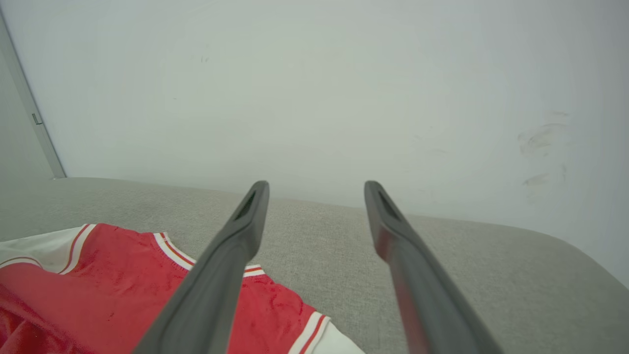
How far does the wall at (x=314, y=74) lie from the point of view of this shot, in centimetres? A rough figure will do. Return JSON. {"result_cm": 52}
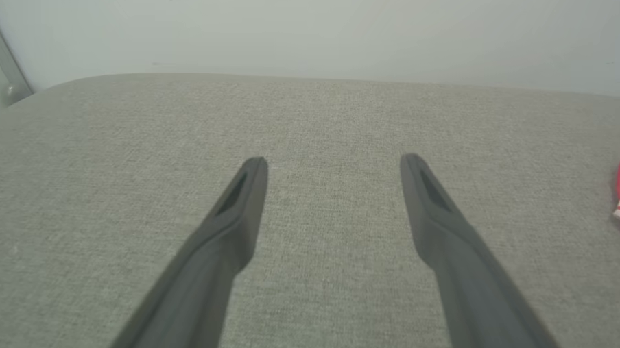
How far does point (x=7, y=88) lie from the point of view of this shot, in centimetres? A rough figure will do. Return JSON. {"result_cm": 63}
